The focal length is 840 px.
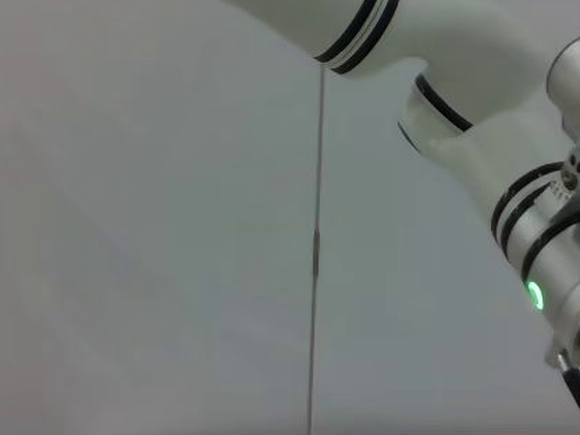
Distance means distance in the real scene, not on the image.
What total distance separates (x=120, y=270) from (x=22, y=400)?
0.139 metres

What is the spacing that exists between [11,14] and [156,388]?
1.097ft

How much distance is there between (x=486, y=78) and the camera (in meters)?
0.497

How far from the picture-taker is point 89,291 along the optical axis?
2.388 feet

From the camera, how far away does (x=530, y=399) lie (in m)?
0.810

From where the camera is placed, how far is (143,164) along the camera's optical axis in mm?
723

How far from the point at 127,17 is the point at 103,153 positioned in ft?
0.372

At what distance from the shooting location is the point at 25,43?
69.7 centimetres

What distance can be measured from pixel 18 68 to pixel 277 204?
23.9 cm

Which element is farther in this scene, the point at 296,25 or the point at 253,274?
the point at 253,274

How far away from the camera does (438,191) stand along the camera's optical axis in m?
0.767

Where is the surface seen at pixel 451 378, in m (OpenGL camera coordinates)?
(0.153, -0.154, -0.792)

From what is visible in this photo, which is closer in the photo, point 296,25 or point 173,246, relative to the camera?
point 296,25

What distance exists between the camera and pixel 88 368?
73.6cm

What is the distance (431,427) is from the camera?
0.794 m

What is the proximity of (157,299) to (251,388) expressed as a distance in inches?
4.65

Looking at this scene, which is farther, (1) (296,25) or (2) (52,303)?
(2) (52,303)

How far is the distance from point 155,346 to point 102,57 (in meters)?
0.250

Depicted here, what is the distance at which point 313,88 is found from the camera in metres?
0.738

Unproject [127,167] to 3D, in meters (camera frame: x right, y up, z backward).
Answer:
(-0.137, 0.042, -0.721)

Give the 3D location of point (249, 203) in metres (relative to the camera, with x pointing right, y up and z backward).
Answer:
(-0.035, 0.012, -0.741)
